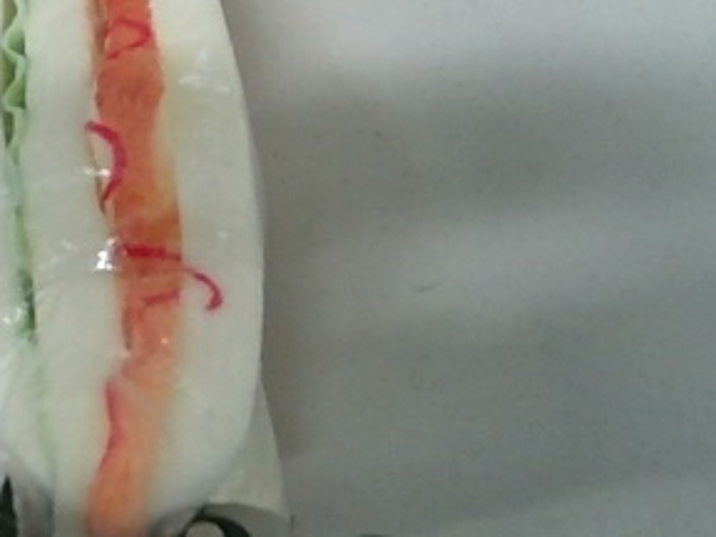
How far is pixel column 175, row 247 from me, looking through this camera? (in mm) 132 millimetres
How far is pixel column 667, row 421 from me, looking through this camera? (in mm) 240 millimetres
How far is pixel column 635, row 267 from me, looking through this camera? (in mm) 227 millimetres
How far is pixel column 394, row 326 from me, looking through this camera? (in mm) 226 millimetres
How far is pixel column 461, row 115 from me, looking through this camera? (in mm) 212 millimetres
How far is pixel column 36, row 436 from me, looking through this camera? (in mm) 123 millimetres
